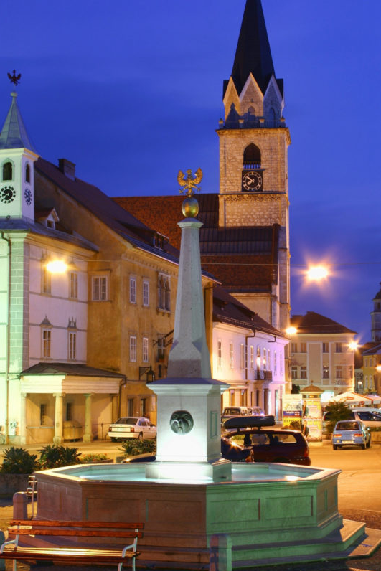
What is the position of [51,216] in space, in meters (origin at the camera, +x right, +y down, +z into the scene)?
(-6.54, -3.22, 42.79)

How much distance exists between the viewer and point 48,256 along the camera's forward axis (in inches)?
1613

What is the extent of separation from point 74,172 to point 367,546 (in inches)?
1726

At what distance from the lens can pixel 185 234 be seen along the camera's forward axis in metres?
15.5

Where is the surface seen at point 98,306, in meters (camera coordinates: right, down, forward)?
(-4.58, 1.06, 45.56)

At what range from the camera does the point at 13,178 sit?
39.9m

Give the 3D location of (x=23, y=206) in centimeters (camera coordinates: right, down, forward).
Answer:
(-731, -347, 3984)

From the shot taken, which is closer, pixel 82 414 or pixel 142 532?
pixel 142 532

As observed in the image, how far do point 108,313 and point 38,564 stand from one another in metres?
32.0

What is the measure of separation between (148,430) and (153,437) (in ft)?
2.75

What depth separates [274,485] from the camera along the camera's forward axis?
1361 cm

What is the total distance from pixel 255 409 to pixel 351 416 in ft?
24.9

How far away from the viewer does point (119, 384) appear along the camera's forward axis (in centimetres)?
4447

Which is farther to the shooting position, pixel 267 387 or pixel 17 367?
pixel 267 387

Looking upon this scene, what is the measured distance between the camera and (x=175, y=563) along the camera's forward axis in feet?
42.0

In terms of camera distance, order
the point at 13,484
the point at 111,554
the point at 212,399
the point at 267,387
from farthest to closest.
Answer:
1. the point at 267,387
2. the point at 13,484
3. the point at 212,399
4. the point at 111,554

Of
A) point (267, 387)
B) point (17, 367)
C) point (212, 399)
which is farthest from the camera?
point (267, 387)

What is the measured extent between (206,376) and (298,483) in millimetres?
2332

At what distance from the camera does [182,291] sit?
15.2 metres

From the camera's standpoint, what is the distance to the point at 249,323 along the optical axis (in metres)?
68.6

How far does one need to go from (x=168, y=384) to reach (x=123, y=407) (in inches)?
1202

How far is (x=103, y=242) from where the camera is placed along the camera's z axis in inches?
1801

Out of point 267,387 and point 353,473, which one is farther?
point 267,387
